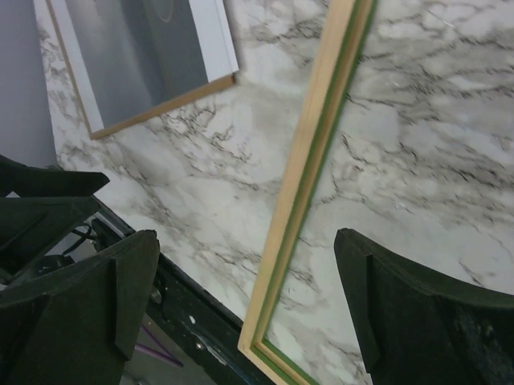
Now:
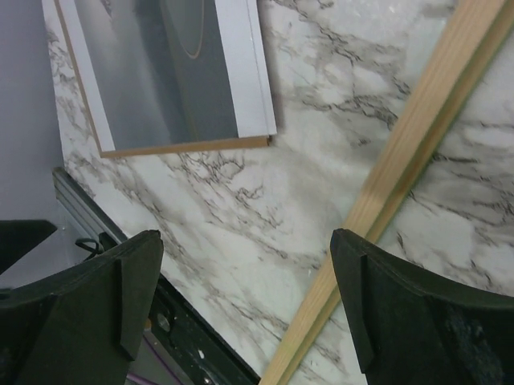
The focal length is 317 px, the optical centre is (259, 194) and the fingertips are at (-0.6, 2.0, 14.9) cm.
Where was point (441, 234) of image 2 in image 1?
[375, 126]
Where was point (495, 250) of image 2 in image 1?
[416, 127]
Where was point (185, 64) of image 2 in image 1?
[160, 29]
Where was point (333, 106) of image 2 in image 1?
[281, 36]
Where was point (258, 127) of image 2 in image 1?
[223, 68]
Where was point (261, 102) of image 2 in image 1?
[224, 45]
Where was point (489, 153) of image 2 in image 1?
[398, 44]
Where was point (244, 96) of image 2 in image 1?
[210, 44]
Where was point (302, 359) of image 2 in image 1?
[280, 289]
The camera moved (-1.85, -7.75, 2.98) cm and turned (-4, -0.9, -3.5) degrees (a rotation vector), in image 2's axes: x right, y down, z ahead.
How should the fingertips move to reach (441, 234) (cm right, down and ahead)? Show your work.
Match in image 1: (375, 126)
Lens distortion: small
With the camera's turn undone = (375, 126) rotated by (4, 0.9, 3.5) degrees = (387, 110)
Shift in y = 110 - 234 = -124 px
Pixels from centre = 110 - 194 = -84 px
Depth = (focal length * move down - pixels from centre * move ahead) / shift = (317 * (-7.75) - (-84) * 2.98) / (-124) = (-2456.75 - (-250.32)) / (-124) = -2206.43 / (-124) = 17.8 cm
Right of the camera ≈ 10.4 cm
Down from the camera ≈ 2.3 cm
Offset = (right, down, depth) - fingertips = (10.4, 2.3, 17.8) - (-0.6, 2.0, 14.9) = (11.0, 0.3, 2.9) cm
Would closing now pinch that exact spot? no
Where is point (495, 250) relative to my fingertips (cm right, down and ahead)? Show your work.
Match in image 1: (416, 127)
Lens distortion: small
With the camera's turn undone = (416, 127) rotated by (4, 0.9, 3.5) degrees = (429, 113)
Shift in y = 113 - 250 = -137 px
Pixels from centre = 113 - 194 = -81 px
Depth = (focal length * move down - pixels from centre * move ahead) / shift = (317 * (-7.75) - (-81) * 2.98) / (-137) = (-2456.75 - (-241.38)) / (-137) = -2215.37 / (-137) = 16.2 cm
Right of the camera ≈ 12.3 cm
Down from the camera ≈ 2.9 cm
Offset = (right, down, depth) - fingertips = (12.3, 2.9, 16.2) - (-0.6, 2.0, 14.9) = (12.9, 0.9, 1.3) cm
Would closing now pinch that exact spot? no
